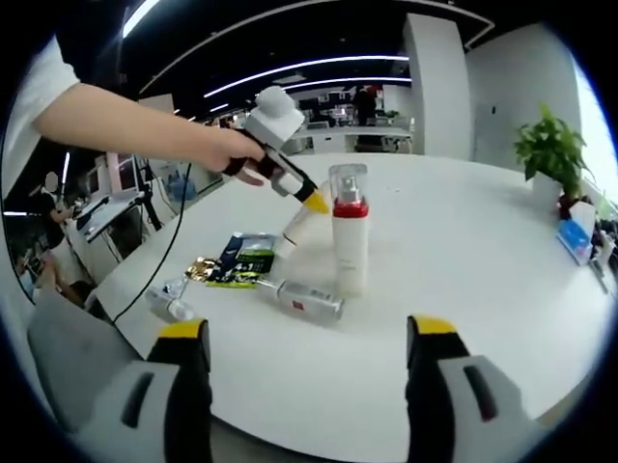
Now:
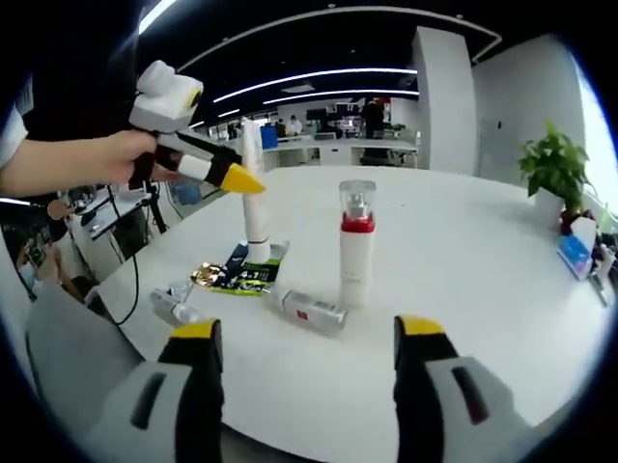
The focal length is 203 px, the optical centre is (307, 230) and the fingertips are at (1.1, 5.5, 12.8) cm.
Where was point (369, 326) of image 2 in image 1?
[367, 314]
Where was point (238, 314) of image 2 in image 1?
[234, 308]
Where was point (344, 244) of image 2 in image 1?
[337, 230]
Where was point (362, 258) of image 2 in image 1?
[357, 245]
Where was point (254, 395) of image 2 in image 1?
[250, 390]
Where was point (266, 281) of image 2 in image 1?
[260, 272]
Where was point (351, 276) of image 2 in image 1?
[346, 263]
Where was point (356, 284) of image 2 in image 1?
[352, 271]
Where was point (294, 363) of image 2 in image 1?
[290, 355]
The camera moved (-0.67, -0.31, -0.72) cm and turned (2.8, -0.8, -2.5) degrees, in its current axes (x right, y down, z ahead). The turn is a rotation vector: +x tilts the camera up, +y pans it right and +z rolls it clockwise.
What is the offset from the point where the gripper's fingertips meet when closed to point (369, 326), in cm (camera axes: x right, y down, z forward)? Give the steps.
In image 1: (367, 314)
Lens distortion: too large to triangulate
Estimated depth ≈ 22.9 cm
Right of the camera ≈ 7.9 cm
Down from the camera ≈ 12.3 cm
Offset = (right, down, depth) - fingertips = (7.9, 12.3, 22.9) - (1.1, 5.5, 12.8) = (6.8, 6.8, 10.1) cm
Is that point where the fingertips would close? no
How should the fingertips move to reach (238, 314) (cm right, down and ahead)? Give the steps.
In image 1: (234, 308)
Lens distortion: small
Without the rotation = (234, 308) rotated by (-2.8, 0.8, 2.5) degrees = (232, 316)
Shift in x = 232 - 238 = -6 px, too small to triangulate
Estimated depth ≈ 26.6 cm
Right of the camera ≈ -9.9 cm
Down from the camera ≈ 12.3 cm
Offset = (right, down, depth) - fingertips = (-9.9, 12.3, 26.6) - (1.1, 5.5, 12.8) = (-11.0, 6.8, 13.8) cm
Is that point where the fingertips would close? no
